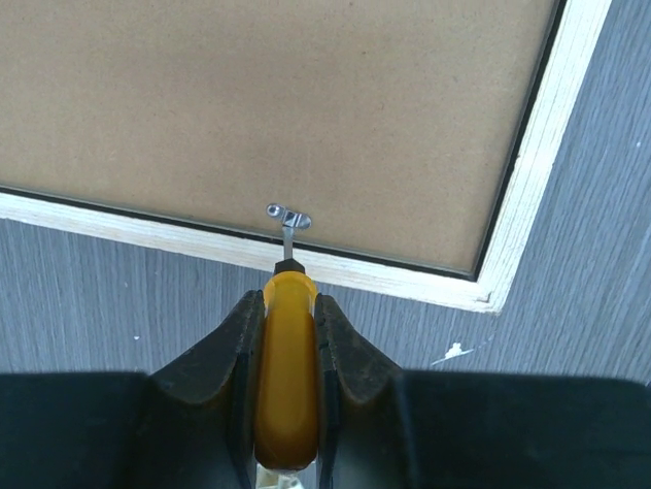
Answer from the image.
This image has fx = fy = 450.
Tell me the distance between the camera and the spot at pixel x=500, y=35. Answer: roughly 18.6 cm
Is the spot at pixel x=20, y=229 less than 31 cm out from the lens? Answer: yes
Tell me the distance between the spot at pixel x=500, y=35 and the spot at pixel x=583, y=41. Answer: roughly 3.0 cm
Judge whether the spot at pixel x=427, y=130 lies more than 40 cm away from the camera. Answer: no
